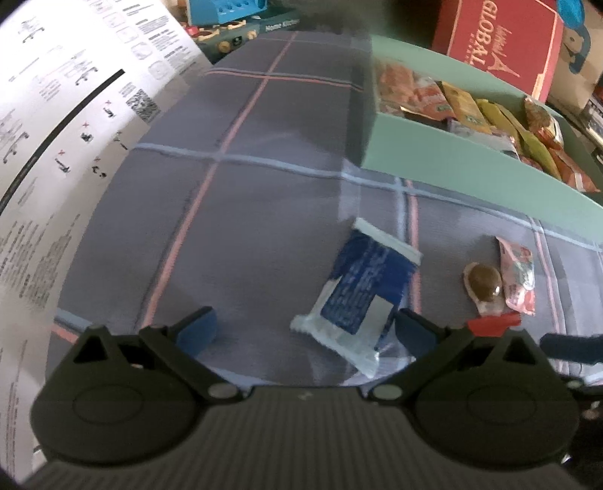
Am I right that point (144, 296) is closer to the camera than point (297, 124), or not?
(a) No (b) Yes
b
What's the distance to point (461, 241) from the camera position?
(a) 31.8 cm (b) 7.8 cm (c) 20.0 cm (d) 12.5 cm
c
What is the Euclidean distance between point (461, 241) and point (213, 408)?
(a) 21.1 cm (b) 100.2 cm (c) 9.7 cm (d) 45.9 cm
a
Point (137, 91) is further than point (252, 458) by how much?
(a) 8.9 cm (b) 15.2 cm (c) 25.9 cm
c
Work out how far point (505, 144) is from the camera's viewpoint.
(a) 45.1 cm (b) 92.0 cm (c) 187.6 cm (d) 22.1 cm
d
Tell me the distance from the camera to point (213, 408).
(a) 17.7 cm (b) 32.5 cm (c) 5.3 cm (d) 9.7 cm
c
Judging from the image, how far is point (505, 144) from point (297, 124)?
(a) 21.6 cm (b) 34.1 cm
a
